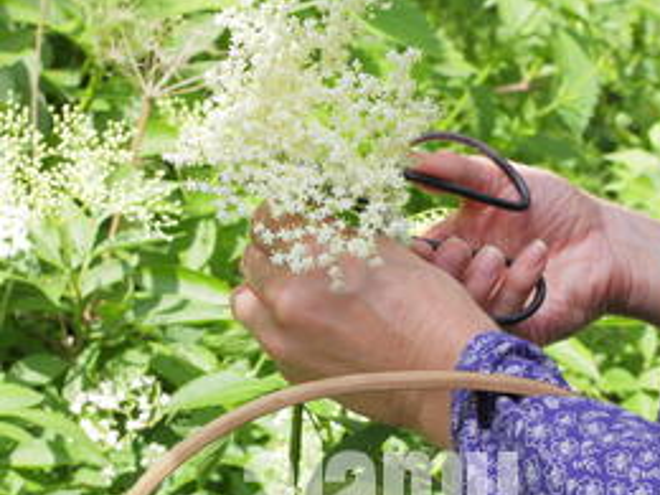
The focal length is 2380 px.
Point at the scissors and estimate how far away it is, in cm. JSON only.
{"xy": [481, 199], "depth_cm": 148.3}
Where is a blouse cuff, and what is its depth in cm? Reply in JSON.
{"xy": [498, 361], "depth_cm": 134.1}
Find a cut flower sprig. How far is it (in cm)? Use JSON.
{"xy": [308, 128], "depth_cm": 137.3}
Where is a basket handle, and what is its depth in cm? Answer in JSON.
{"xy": [211, 437], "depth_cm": 130.4}
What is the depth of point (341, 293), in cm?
137.1
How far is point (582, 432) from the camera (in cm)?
126.1
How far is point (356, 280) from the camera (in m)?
1.374
